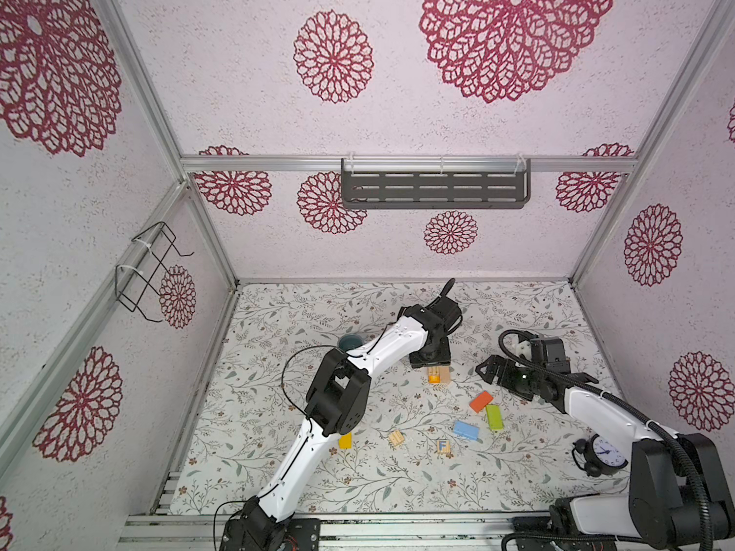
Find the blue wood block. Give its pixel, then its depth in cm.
(460, 428), 90.2 cm
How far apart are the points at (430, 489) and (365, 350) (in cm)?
40.0
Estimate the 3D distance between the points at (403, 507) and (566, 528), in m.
0.32
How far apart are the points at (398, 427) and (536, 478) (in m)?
0.34
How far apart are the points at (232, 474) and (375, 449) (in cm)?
33.8
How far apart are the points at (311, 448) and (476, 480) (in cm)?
41.8
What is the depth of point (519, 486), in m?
0.82
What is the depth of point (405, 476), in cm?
83.8
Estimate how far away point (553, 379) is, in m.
0.67
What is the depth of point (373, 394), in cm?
97.1
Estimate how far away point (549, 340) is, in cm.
71.5
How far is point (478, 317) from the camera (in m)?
1.15
